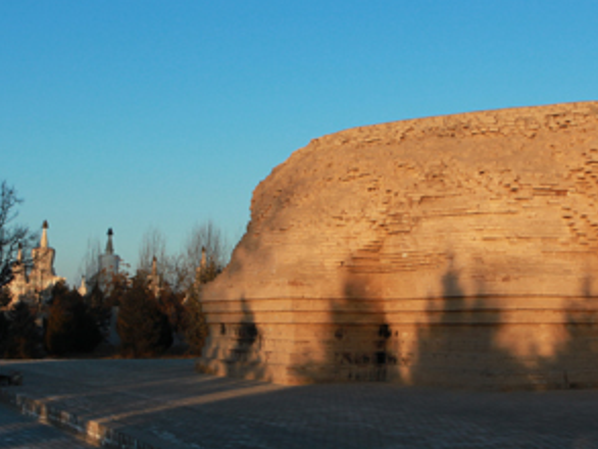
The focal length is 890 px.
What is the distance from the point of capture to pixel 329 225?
16.8m

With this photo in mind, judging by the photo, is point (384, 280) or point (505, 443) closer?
point (505, 443)

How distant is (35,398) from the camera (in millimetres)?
12604

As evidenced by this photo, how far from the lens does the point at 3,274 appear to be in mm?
37171

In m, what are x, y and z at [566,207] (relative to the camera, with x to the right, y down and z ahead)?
(4.62, -0.30, 15.06)

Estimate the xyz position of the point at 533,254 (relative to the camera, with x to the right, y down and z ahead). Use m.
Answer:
(3.97, 0.50, 14.81)

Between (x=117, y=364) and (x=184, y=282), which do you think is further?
(x=184, y=282)

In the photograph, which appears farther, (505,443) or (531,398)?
(531,398)

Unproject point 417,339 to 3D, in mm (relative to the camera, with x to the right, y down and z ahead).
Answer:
(2106, 2047, 15667)

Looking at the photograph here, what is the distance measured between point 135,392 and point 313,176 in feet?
20.5

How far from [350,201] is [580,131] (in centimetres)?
444

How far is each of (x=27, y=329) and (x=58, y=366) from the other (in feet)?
35.1

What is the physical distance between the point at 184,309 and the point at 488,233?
793 inches

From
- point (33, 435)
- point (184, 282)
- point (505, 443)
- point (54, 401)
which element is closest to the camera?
point (505, 443)

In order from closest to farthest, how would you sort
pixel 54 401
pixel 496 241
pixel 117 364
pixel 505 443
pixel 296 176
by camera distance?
pixel 505 443 → pixel 54 401 → pixel 496 241 → pixel 296 176 → pixel 117 364

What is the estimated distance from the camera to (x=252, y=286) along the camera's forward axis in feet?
55.9

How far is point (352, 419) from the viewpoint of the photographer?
10.6 metres

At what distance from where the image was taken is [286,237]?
17.3 meters

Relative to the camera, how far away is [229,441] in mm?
8663

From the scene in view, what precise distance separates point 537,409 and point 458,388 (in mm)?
3092

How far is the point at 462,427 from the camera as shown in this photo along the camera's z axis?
973 centimetres

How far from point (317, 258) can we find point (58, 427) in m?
6.73

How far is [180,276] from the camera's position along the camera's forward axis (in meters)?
47.8
